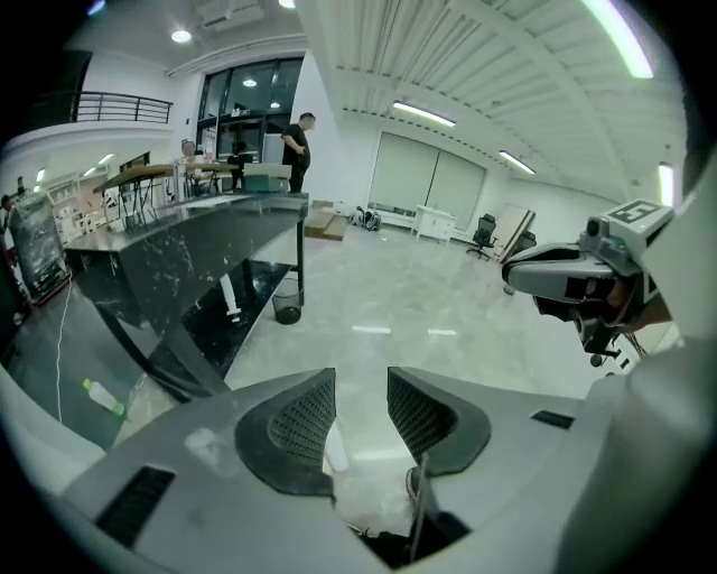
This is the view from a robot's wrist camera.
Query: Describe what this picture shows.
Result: A fisheye view from a gripper shows a large white room with a shiny floor, a long dark table on the left, a person in black standing in the background, and another gripper device on the right.
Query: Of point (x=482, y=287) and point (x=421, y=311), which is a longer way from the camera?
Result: point (x=482, y=287)
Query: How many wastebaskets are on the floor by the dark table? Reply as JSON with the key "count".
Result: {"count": 1}
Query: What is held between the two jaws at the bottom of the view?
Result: Nothing
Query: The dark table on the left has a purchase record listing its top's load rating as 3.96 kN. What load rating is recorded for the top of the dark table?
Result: The dark table's top has a recorded load rating of 3.96 kN.
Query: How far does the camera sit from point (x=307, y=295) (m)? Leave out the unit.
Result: 1.49
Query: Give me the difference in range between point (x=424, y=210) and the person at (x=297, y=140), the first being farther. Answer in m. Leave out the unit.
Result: 2.04
